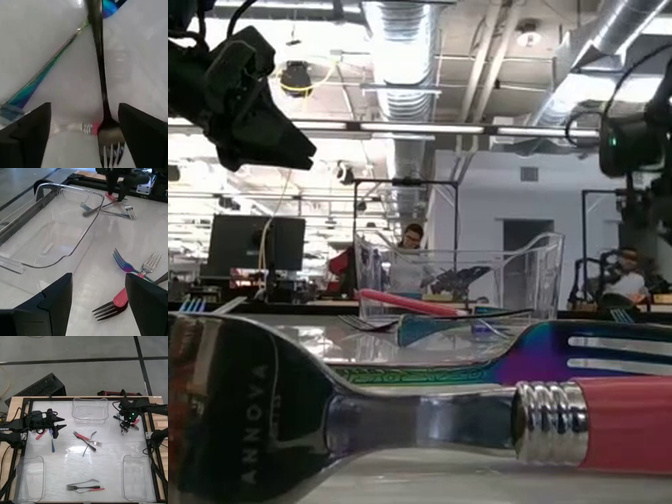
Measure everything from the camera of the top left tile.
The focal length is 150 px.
What distance is the dark fork at column 102, row 78 from the robot's fingertips (cm)? No need to be exact. -> Close to 4cm.
